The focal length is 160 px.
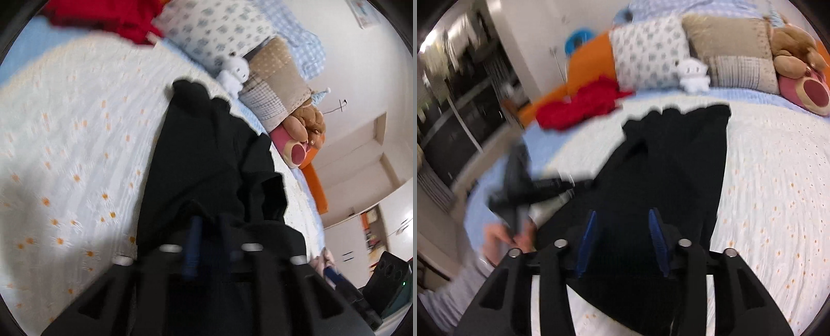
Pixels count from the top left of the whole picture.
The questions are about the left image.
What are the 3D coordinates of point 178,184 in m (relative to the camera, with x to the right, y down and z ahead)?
(-0.028, 0.006, 0.148)

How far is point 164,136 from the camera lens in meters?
0.185

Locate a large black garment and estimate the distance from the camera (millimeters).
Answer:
[211,160], 182 millimeters

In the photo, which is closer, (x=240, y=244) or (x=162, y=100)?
(x=240, y=244)

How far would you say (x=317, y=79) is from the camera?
87.1 centimetres

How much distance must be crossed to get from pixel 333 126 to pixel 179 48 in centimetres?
167.8

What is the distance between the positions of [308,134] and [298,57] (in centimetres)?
50.3

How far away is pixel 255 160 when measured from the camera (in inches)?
11.94

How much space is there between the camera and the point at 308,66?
690mm

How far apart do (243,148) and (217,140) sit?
102mm

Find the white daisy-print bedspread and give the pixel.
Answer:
(72,144)

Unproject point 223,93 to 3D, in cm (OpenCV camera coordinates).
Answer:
(4.9, -27.7, 46.6)

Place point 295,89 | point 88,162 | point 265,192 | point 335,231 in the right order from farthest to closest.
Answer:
point 335,231
point 295,89
point 265,192
point 88,162

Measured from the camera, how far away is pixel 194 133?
0.205m

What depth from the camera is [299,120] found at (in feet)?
2.404

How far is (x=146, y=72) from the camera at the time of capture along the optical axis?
0.226 meters

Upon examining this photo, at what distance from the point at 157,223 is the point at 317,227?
1000 millimetres

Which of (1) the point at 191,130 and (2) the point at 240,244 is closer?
(2) the point at 240,244

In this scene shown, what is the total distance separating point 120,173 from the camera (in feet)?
0.441
